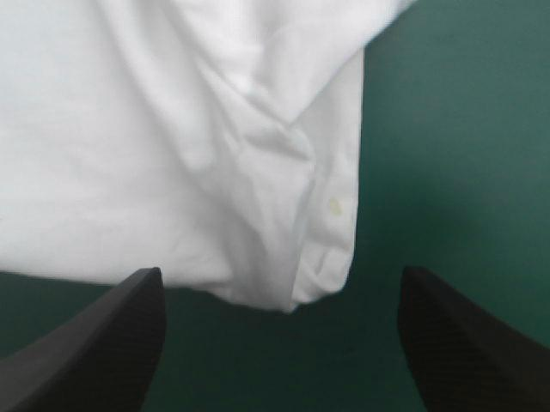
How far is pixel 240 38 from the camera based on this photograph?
99 mm

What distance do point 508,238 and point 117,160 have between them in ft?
0.441

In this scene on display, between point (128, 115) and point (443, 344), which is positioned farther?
point (128, 115)

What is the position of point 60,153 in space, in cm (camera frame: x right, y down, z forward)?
(-7.5, -1.2, 15.0)

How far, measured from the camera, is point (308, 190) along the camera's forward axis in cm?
11.0

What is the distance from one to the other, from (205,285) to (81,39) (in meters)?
0.093

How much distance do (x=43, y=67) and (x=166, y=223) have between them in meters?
0.067

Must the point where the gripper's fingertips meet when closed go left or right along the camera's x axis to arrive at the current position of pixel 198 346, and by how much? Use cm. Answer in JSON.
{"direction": "left", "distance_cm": 3.0}

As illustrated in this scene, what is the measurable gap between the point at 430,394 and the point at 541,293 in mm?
68

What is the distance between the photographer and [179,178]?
148mm

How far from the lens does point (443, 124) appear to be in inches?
5.33

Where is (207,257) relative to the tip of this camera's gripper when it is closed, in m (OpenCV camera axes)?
(-0.025, -0.007, 0.027)

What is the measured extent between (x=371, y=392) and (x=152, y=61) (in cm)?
13.9

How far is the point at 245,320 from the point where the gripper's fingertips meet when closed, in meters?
0.042

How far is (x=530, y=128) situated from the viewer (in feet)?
0.436

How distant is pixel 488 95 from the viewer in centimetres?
13.2

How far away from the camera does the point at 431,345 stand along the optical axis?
100 millimetres

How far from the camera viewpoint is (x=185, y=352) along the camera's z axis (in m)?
0.164

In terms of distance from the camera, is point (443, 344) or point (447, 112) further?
point (447, 112)

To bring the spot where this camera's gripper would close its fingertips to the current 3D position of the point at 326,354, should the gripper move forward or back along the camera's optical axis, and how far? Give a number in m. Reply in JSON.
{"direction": "forward", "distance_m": 0.035}

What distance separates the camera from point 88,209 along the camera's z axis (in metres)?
0.153

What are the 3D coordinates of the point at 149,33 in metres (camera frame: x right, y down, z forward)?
(-0.038, -0.047, 0.131)

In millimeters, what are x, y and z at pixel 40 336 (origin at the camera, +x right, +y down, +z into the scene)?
(-92, 60, 170)

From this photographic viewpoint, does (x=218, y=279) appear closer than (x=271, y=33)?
No

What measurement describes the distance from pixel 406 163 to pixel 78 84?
113mm
